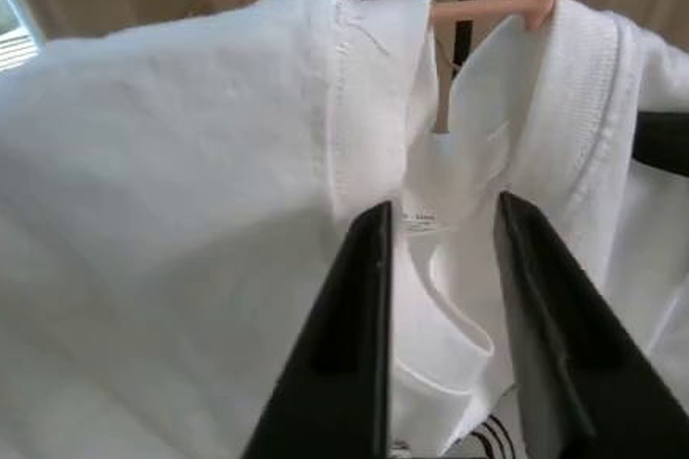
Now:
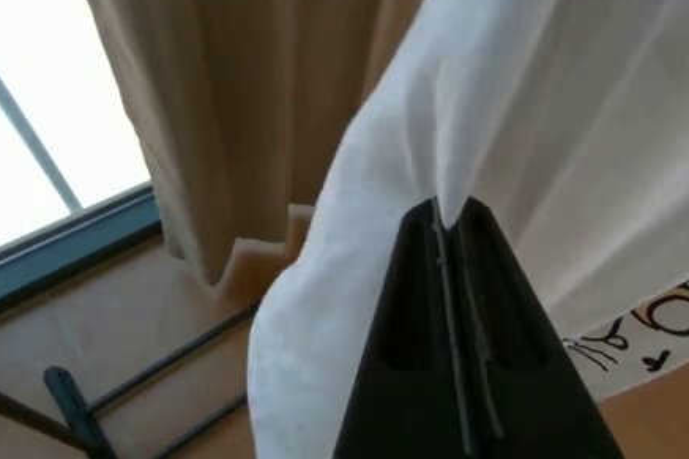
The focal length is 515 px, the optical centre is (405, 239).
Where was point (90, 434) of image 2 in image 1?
out of view
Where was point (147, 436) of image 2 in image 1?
out of view
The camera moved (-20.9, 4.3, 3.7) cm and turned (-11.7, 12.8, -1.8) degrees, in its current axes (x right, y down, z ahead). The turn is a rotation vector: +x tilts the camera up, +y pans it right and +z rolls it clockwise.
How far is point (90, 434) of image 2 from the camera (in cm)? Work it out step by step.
In image 1: out of view, so can't triangulate
Depth by eye ≈ 102.1 cm
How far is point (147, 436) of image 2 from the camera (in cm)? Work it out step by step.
In image 1: out of view, so can't triangulate
Depth by eye ≈ 105.9 cm
